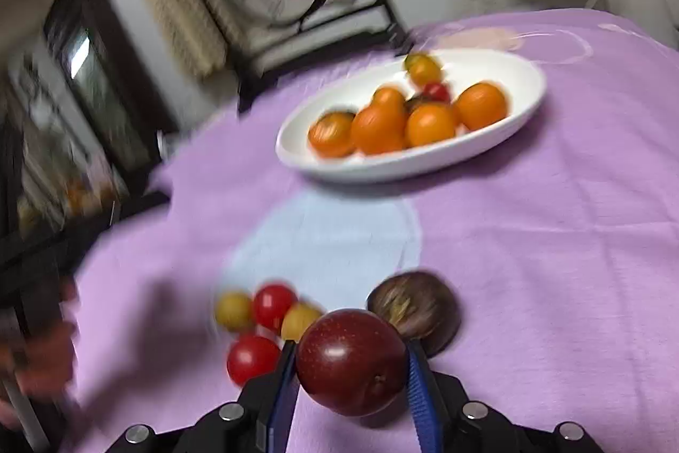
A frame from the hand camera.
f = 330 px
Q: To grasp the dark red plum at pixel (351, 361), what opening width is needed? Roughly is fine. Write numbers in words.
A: Four centimetres.
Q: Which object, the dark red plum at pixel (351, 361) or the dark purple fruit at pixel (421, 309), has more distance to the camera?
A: The dark purple fruit.
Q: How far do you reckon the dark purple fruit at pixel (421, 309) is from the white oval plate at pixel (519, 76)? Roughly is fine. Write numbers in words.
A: Twenty-five centimetres.
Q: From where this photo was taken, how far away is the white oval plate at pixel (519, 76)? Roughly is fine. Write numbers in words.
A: Twenty-four centimetres.
